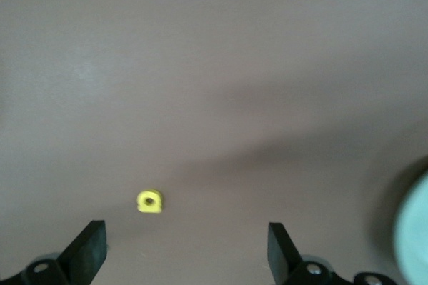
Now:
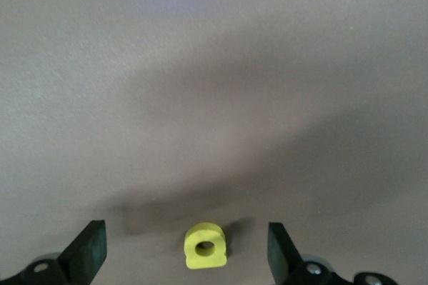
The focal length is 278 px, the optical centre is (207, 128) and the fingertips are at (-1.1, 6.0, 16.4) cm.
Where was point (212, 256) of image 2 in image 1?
[153, 206]
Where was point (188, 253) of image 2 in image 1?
[140, 203]
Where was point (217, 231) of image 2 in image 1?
[157, 194]
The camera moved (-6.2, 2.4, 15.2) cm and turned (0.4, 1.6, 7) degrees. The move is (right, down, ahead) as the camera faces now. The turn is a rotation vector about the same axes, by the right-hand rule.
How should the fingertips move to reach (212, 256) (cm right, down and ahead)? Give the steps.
Match in image 1: (153, 206)
Lens distortion: small
Without the rotation = (153, 206) rotated by (-0.4, -1.6, -7) degrees = (155, 215)
Disparity in x = 155 − 212 = -57 px
Pixels from centre = 155 − 207 = -52 px
Depth = (focal length × move right − pixels from centre × move ahead) ÷ disparity = (278 × (-6.2) − (-52) × 15.2) ÷ (-57) = (-1723.6 − (-790.4)) ÷ (-57) = -933.2 ÷ (-57) = 16.4 cm
Right of the camera = (x − centre x) × depth ÷ focal length = (212 − 207) × 16.4 ÷ 278 = 0.3 cm
Down from the camera = (y − centre y) × depth ÷ focal length = (256 − 128) × 16.4 ÷ 278 = 7.6 cm
From the fingertips = (right, down, depth) − fingertips = (0.3, 7.6, 16.4) − (-1.1, 6.0, 16.4) = (1.4, 1.6, 0.0) cm
Between the fingers? maybe
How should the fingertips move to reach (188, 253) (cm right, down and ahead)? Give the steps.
Match in image 1: (140, 203)
Lens distortion: small
Without the rotation = (140, 203) rotated by (-0.4, -1.6, -7) degrees = (141, 214)
Disparity in x = 141 − 188 = -47 px
Pixels from centre = 141 − 207 = -66 px
Depth = (focal length × move right − pixels from centre × move ahead) ÷ disparity = (278 × (-6.2) − (-66) × 15.2) ÷ (-47) = (-1723.6 − (-1003.2)) ÷ (-47) = -720.4 ÷ (-47) = 15.3 cm
Right of the camera = (x − centre x) × depth ÷ focal length = (188 − 207) × 15.3 ÷ 278 = -1.0 cm
Down from the camera = (y − centre y) × depth ÷ focal length = (253 − 128) × 15.3 ÷ 278 = 6.9 cm
From the fingertips = (right, down, depth) − fingertips = (-1.0, 6.9, 15.3) − (-1.1, 6.0, 16.4) = (0.1, 0.9, -1.1) cm
Between the fingers? yes
